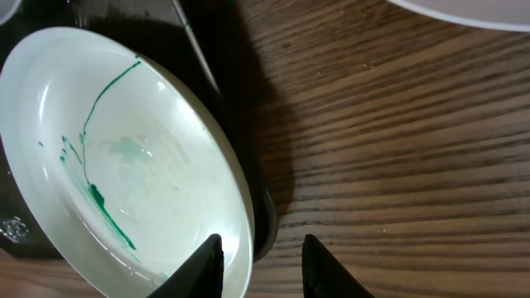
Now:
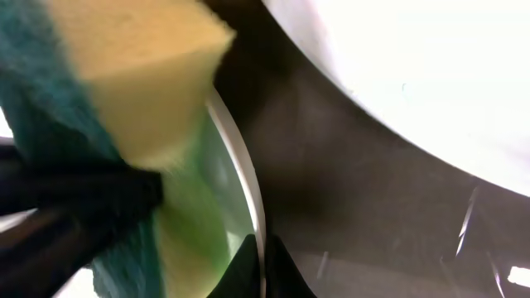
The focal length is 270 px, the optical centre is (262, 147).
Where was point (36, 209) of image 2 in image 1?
out of view
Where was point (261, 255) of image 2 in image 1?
on the gripper
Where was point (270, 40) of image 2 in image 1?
out of view
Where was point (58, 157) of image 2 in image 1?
out of view
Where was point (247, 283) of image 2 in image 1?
on the gripper
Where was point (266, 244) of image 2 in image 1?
on the gripper
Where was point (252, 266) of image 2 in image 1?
on the gripper
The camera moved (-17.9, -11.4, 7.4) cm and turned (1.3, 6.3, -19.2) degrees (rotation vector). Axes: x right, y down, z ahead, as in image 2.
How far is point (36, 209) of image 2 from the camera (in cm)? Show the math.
Same point in image 1: out of view, so can't triangulate
Depth: about 5.8 cm
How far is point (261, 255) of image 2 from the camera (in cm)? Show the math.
Same point in image 1: it moves with the camera, so can't triangulate
Depth: about 8.2 cm
